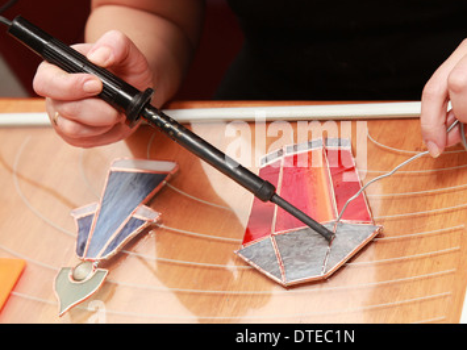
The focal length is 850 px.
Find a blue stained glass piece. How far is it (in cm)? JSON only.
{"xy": [120, 205], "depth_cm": 66.9}
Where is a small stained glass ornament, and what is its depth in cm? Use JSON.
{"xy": [111, 225], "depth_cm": 65.7}
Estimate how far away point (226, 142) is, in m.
0.706
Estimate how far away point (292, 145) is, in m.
0.692
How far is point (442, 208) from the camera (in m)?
0.630
